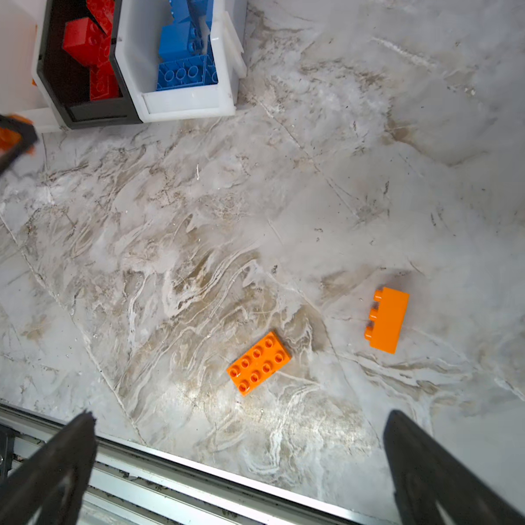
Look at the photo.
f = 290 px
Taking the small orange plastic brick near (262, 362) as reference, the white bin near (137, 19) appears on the left side in the photo.
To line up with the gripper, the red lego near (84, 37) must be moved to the right in this image.
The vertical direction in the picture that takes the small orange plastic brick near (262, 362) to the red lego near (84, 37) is up.
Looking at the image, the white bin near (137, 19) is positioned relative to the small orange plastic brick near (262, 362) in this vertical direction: up.
